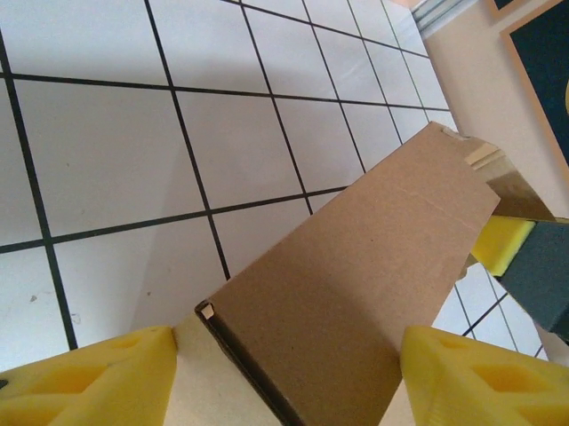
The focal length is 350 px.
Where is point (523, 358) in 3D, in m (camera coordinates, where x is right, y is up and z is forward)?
(0.049, -0.030, 0.071)

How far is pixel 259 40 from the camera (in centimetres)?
34.2

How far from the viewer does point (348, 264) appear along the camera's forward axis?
0.343 ft

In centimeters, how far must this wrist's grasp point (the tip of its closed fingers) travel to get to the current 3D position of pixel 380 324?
2.7

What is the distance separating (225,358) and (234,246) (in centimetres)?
17.7

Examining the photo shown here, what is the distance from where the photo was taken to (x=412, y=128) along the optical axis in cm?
48.4

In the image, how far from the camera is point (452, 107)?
0.614 m

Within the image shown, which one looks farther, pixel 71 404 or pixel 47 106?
pixel 47 106

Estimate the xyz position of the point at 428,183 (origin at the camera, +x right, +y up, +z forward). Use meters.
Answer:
(0.059, 0.013, 0.143)

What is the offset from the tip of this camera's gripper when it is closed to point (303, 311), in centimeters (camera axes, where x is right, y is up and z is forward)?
(0.4, 0.9, -0.3)

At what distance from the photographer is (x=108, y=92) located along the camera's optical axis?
234 mm

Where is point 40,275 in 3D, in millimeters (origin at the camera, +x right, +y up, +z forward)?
(-127, -32, 183)

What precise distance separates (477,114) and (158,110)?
551 mm

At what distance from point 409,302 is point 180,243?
0.167 m

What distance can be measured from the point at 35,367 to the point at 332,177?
12.03 inches

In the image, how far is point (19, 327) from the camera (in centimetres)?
17.1

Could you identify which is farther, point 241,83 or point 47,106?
point 241,83

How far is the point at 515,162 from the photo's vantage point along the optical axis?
0.565 m

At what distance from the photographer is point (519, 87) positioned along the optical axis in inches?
21.56

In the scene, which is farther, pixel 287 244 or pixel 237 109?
pixel 237 109

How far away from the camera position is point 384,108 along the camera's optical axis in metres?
0.453

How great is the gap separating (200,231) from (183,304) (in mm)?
52

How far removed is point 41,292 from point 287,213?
18.1 centimetres

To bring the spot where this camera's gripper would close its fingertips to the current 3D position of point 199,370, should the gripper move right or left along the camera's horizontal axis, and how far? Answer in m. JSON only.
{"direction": "left", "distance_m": 0.023}

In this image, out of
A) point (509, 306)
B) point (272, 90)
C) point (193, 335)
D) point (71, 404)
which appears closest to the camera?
point (71, 404)

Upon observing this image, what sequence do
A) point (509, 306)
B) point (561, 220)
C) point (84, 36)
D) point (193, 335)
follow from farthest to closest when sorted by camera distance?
point (509, 306) > point (84, 36) > point (561, 220) > point (193, 335)

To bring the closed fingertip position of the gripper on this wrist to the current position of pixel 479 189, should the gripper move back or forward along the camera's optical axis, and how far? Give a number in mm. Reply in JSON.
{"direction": "forward", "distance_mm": 65}
